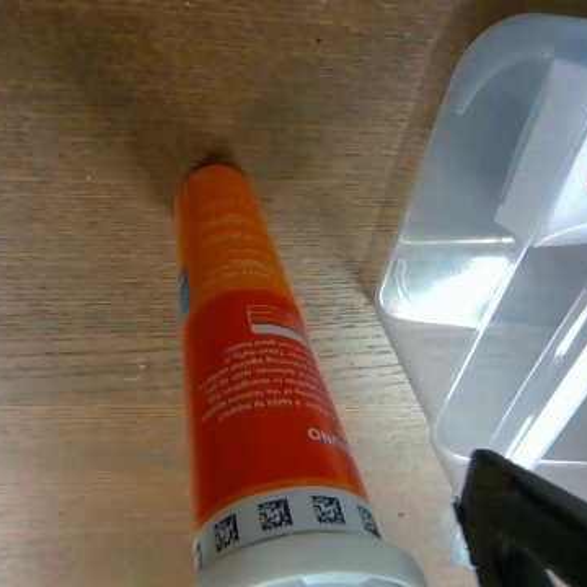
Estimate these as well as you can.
[request] How much up-down offset separates the container located at <571, 206> from the TCP's approach line in the tool frame?
[reply] 2.8 cm up
[request] So is the container located at <571, 206> left of the fingers, or right of them?
[reply] Right
[request] Is the container located at <571, 206> still farther away than 10 cm along the line the tool tip is pointing?
[reply] No
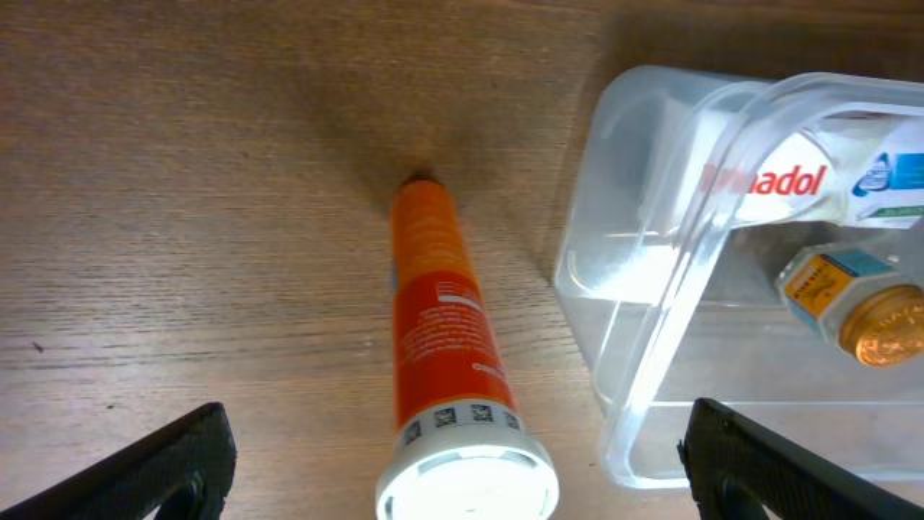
[request] How much up-down offset separates the container located at <687, 302> from the TCP's approach line in the tool frame?
[reply] 0.9 cm up
[request] So is the small jar located at <848, 295> left of the fingers, or right of them?
[reply] Right
[request] Is the container located at <687, 302> still farther away than 1.4 cm along the line the tool tip is pointing?
[reply] Yes
